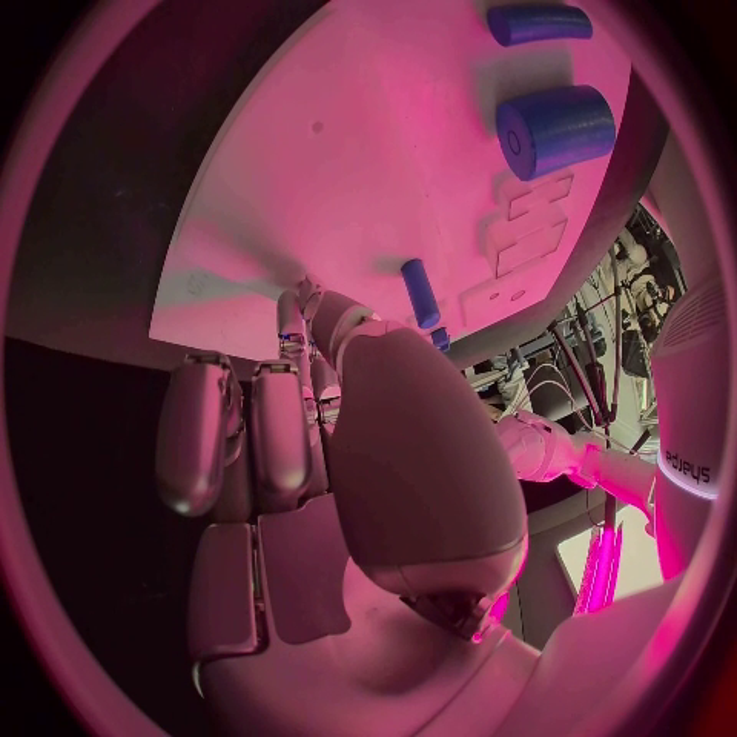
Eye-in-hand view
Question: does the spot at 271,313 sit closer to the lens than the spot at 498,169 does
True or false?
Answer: False

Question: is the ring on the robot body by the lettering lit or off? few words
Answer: lit up

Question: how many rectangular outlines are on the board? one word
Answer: Two

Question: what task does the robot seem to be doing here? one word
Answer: Insertion

